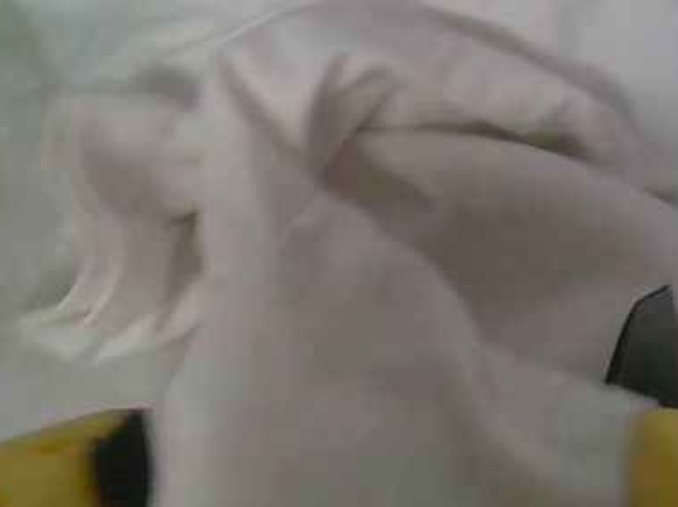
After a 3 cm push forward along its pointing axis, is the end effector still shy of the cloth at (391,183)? Yep.
